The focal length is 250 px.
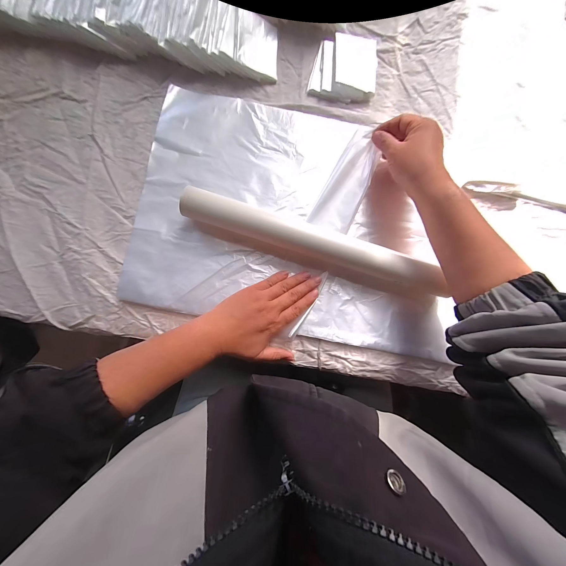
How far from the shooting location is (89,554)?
12.7 centimetres

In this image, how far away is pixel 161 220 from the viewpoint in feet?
1.09

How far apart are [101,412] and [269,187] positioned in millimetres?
315

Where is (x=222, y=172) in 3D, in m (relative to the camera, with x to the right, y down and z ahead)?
(-0.085, -0.155, 0.347)

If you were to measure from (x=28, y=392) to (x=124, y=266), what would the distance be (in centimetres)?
16.8

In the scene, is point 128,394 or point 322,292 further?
point 322,292

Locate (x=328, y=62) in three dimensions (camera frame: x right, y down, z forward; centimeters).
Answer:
(6.7, -32.3, 36.3)

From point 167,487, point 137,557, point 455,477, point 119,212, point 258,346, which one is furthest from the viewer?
point 119,212

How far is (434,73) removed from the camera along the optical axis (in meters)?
0.38

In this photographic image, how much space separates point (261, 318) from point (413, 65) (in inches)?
17.64

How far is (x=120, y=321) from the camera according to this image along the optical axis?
0.33 metres

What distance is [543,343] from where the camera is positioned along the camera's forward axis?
19.0cm

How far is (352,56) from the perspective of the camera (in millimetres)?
366

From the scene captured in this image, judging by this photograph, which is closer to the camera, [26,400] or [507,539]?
[507,539]

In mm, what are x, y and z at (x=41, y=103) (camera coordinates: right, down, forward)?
(-336, -249, 345)

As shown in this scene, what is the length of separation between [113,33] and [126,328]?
1.311 ft

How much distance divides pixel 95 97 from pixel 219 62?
0.599ft

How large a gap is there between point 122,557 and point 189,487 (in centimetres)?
4.1

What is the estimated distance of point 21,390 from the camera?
200mm

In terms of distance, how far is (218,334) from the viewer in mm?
286

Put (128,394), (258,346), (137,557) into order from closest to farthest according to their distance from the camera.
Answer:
(137,557) → (128,394) → (258,346)

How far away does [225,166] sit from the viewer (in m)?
0.35

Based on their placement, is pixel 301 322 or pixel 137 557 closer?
pixel 137 557
